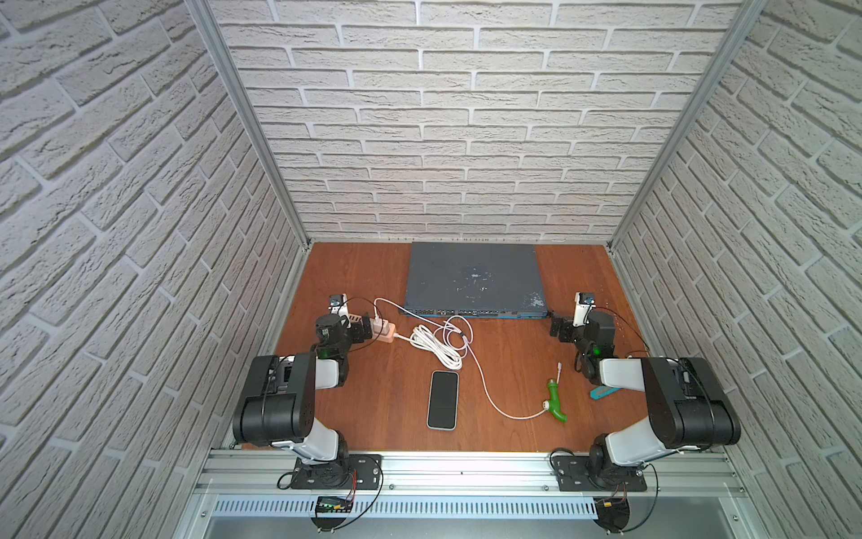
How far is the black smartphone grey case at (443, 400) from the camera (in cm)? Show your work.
Opposite edges: (442, 430), (444, 370)
Physical size ~ 15.0 cm
Size in the image = sqrt((444 - 442)**2 + (430 - 370)**2) = 60 px
Focal length ~ 320 px
Depth = focal length * physical size / size in the image = 320 * 15.0 / 60 = 80.0 cm
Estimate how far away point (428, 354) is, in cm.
94.2
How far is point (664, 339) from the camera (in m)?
0.990
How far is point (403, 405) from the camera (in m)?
0.857
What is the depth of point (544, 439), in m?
0.810
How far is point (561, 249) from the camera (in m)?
1.227
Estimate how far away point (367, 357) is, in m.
0.942
